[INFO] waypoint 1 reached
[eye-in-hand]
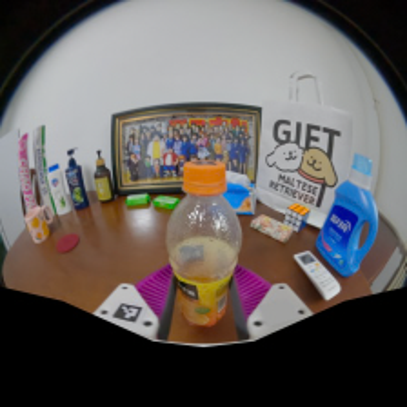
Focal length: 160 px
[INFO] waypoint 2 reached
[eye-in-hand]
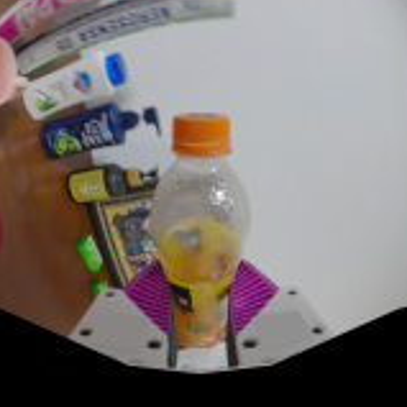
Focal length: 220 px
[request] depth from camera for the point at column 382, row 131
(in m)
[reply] 0.533 metres
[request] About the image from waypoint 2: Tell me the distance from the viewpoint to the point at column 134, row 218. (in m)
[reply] 0.541 metres
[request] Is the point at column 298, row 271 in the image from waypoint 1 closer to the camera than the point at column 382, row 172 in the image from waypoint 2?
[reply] yes
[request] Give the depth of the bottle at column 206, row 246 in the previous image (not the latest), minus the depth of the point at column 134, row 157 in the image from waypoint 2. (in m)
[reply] -0.489 metres
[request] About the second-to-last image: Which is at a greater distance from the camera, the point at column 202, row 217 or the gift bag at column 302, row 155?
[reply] the gift bag at column 302, row 155
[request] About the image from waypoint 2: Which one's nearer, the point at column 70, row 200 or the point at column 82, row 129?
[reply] the point at column 82, row 129
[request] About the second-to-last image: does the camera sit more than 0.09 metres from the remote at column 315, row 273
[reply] yes
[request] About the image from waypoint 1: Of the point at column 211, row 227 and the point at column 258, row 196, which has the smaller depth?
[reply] the point at column 211, row 227
